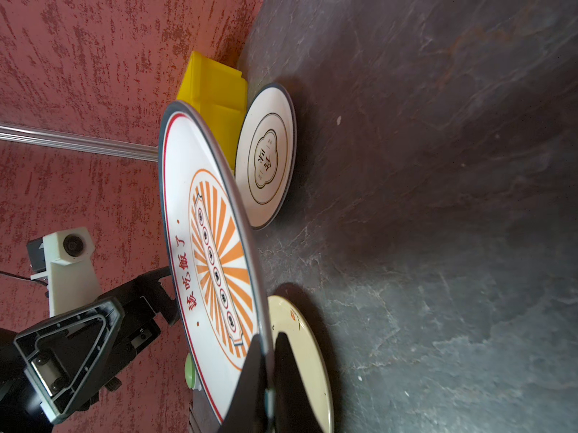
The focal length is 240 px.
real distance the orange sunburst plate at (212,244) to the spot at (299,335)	154 mm.
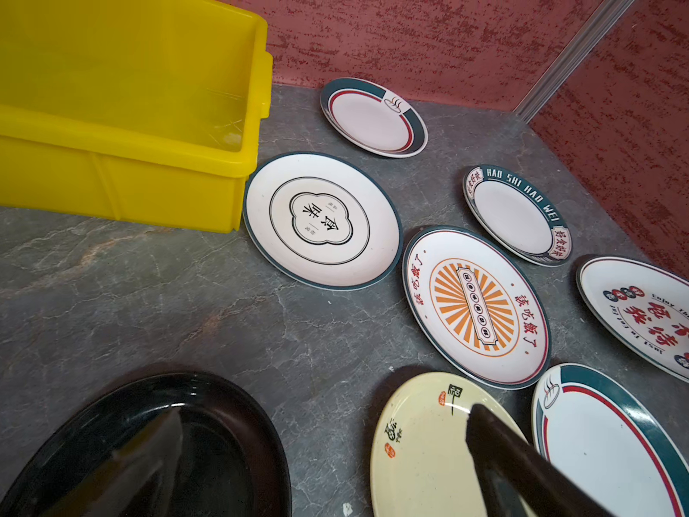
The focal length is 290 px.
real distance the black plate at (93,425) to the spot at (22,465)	42 mm.
